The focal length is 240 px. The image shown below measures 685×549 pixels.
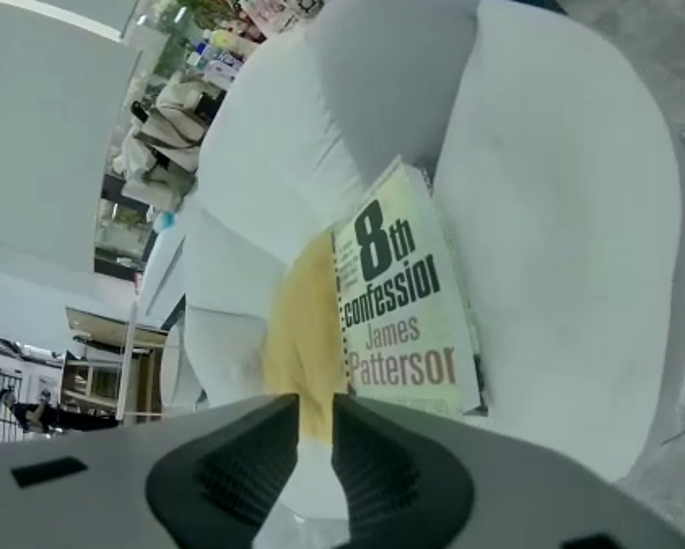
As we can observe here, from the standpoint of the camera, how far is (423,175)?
8.63 inches

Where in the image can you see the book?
(409,302)

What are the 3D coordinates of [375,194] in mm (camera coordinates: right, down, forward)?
(34, -83, 249)

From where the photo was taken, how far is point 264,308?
1.820ft

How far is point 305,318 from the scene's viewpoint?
0.370m

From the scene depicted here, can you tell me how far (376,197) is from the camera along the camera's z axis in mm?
247

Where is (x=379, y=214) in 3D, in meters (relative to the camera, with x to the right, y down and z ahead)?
(0.038, -0.061, 0.243)

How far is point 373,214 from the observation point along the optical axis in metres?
0.251

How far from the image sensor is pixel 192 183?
0.870 m

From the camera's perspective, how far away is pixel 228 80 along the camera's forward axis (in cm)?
64.3

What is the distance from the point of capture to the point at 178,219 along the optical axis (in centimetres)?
92.6
